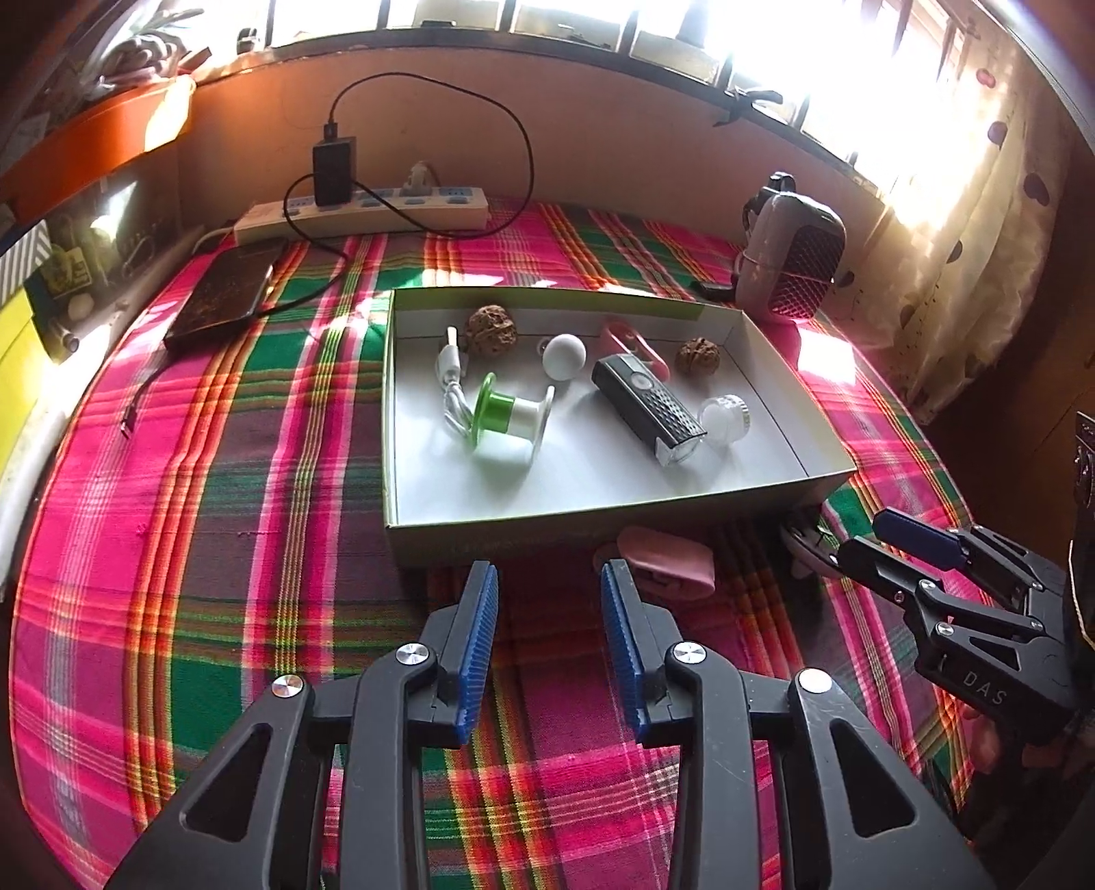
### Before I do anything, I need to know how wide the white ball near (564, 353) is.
2.4 cm

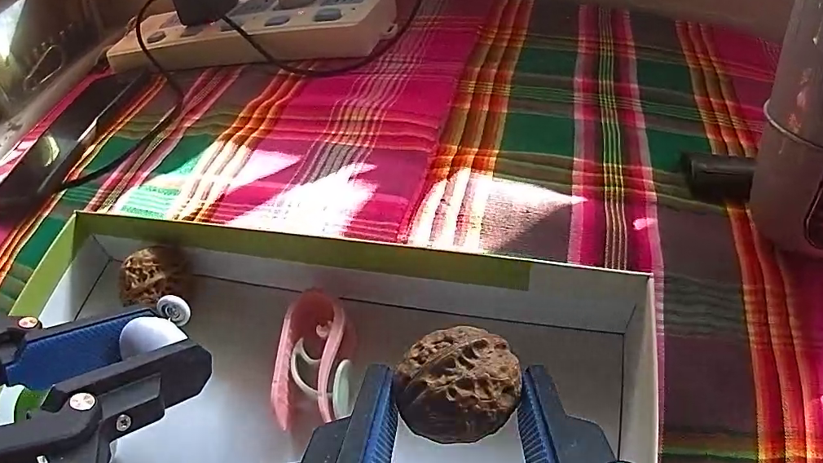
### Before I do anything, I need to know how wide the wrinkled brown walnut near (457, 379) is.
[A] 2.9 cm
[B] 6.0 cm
A

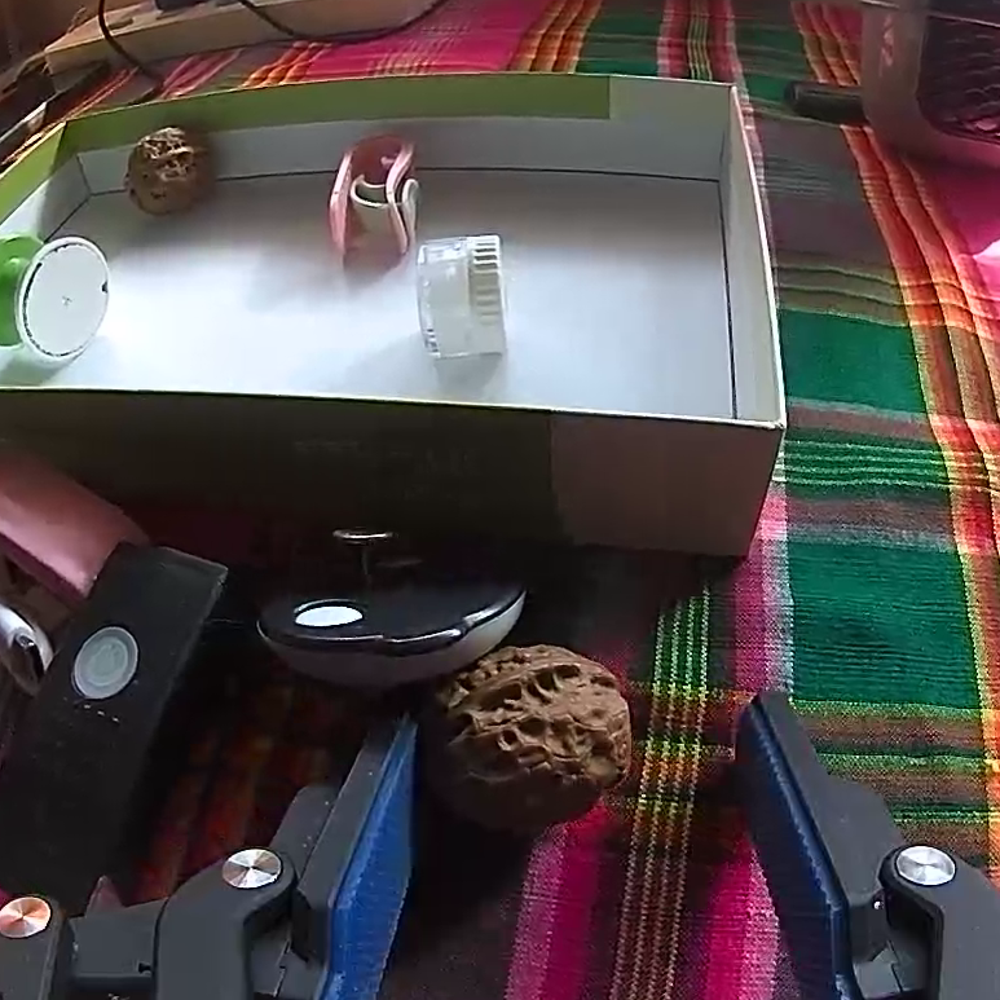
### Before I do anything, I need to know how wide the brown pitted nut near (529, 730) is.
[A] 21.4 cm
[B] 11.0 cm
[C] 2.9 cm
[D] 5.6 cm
C

